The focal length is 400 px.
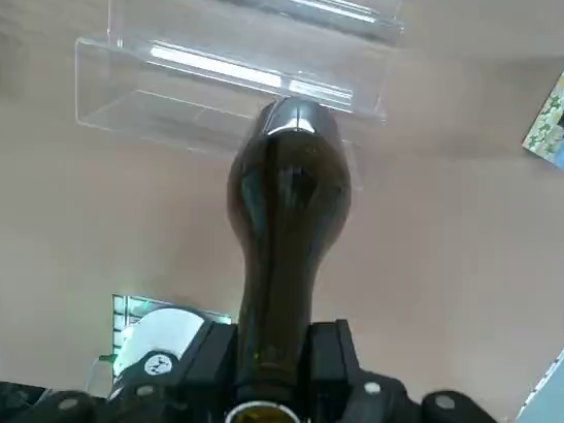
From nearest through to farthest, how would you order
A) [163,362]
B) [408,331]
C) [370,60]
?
[370,60], [163,362], [408,331]

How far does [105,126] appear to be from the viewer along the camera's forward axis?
54.7 cm

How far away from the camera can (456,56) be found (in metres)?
0.477

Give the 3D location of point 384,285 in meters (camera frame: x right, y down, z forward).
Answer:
(0.165, 0.119, 0.634)

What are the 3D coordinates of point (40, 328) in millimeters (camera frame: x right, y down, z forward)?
(-427, 208, 721)

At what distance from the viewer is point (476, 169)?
0.539m

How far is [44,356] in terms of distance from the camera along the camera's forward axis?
29.61 inches

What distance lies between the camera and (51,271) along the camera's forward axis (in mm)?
662

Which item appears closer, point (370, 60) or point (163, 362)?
point (370, 60)

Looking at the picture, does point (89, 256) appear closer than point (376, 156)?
No

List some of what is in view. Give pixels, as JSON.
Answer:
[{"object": "gripped wine bottle", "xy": [289, 210]}]

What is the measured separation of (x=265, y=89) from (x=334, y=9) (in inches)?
4.90

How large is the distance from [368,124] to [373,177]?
0.077 metres

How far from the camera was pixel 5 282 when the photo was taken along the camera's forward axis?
2.226 ft

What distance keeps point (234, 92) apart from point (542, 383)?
74.7 cm

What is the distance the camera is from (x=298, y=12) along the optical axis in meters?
0.469

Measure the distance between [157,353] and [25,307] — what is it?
11.39 inches

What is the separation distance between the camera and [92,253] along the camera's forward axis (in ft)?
2.105
